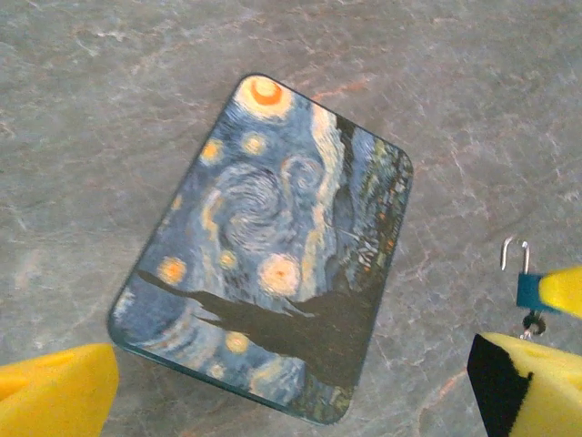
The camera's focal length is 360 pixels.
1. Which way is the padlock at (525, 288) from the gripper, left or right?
Right
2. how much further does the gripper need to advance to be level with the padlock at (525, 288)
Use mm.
Approximately 130 mm
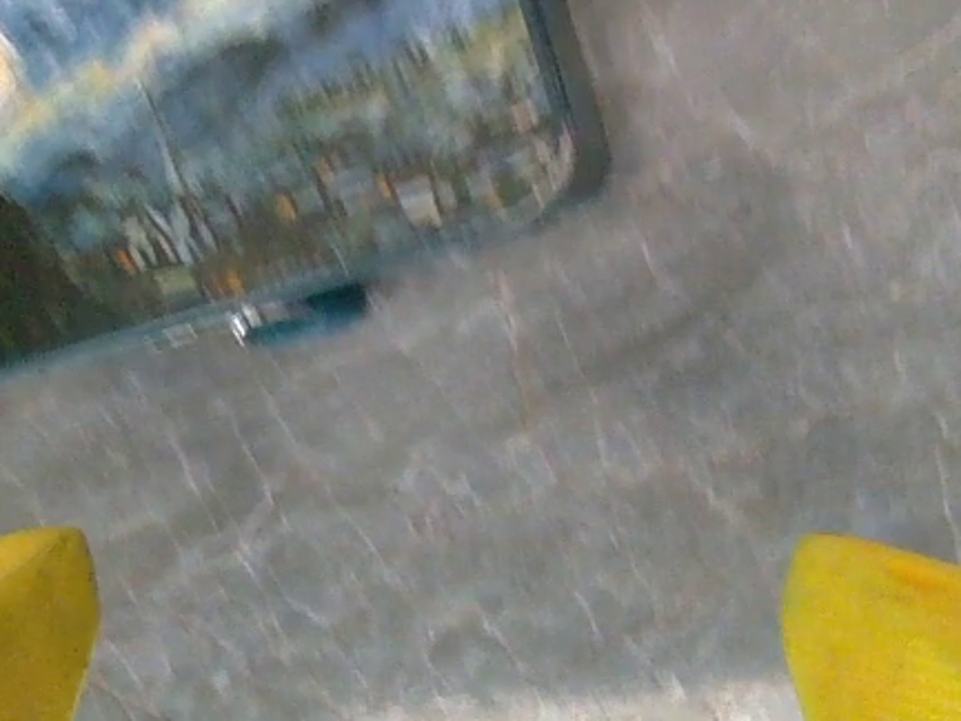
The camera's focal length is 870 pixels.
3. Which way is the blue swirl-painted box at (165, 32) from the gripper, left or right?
Left
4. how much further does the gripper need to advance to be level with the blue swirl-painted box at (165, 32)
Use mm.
Approximately 95 mm
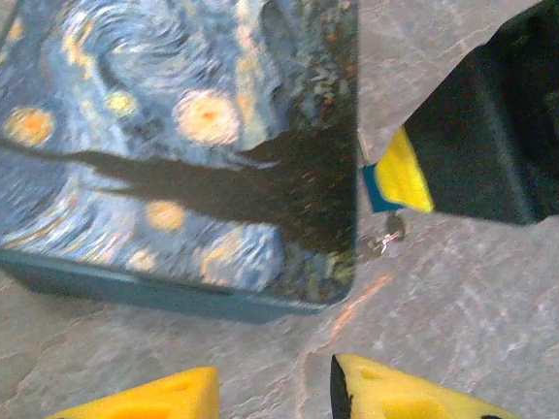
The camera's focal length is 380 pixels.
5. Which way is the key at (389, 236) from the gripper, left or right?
Right
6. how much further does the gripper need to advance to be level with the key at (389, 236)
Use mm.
Approximately 145 mm
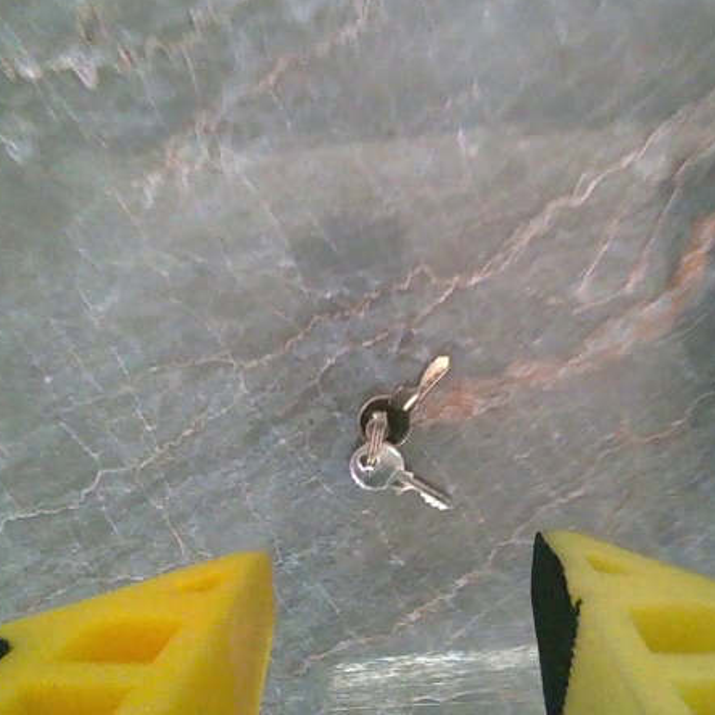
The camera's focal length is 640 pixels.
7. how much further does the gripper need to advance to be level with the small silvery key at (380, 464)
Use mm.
Approximately 67 mm
